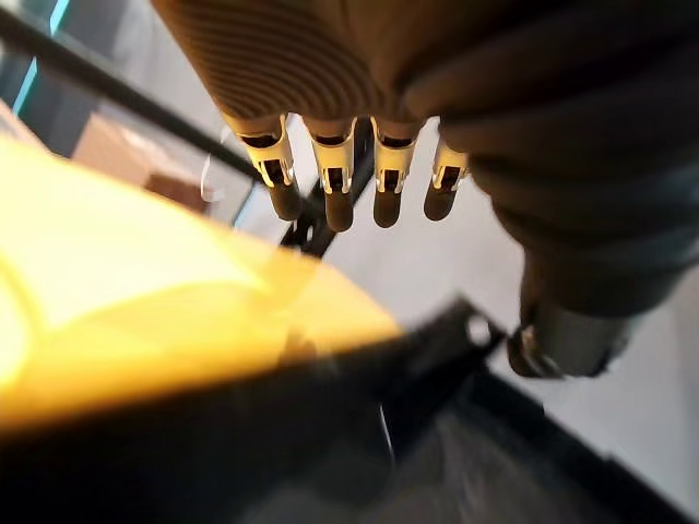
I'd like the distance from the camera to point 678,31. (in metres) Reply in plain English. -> From the lens, point 678,31 is about 0.04 m away.
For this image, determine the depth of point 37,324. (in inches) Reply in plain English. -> From the lens, point 37,324 is about 3 in away.
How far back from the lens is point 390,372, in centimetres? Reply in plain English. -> The distance from the camera to point 390,372 is 18 cm.
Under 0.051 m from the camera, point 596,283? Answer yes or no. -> No
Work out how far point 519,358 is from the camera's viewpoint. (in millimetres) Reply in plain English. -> Point 519,358 appears at a camera distance of 174 mm.
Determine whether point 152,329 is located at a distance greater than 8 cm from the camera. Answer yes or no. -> Yes
